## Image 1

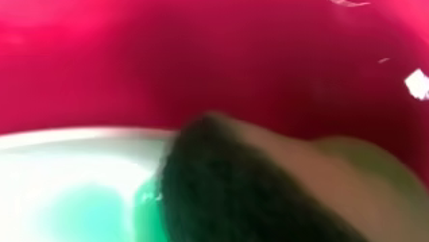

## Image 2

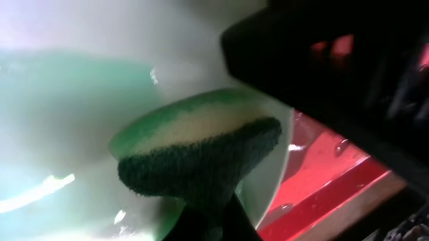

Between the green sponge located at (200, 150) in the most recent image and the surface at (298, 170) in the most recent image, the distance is 9.5 cm.
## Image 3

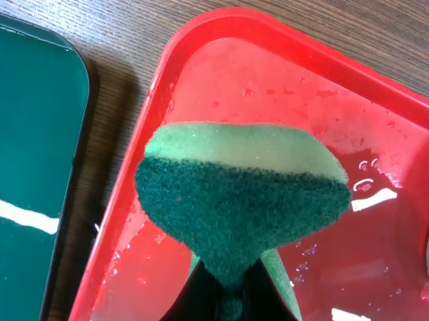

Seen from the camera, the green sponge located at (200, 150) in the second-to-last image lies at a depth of 6.9 cm.
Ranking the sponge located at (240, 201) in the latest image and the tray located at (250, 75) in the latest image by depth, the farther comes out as the tray.
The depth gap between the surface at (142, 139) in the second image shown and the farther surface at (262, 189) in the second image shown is 4.4 cm.
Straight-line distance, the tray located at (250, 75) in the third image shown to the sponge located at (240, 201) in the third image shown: 13.9 cm.
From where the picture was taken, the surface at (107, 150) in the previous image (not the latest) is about 7.5 cm away.
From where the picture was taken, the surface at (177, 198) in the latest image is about 7.1 cm away.
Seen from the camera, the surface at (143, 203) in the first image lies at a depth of 9.1 cm.
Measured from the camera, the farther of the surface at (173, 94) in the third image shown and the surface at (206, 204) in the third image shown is the surface at (173, 94) in the third image shown.
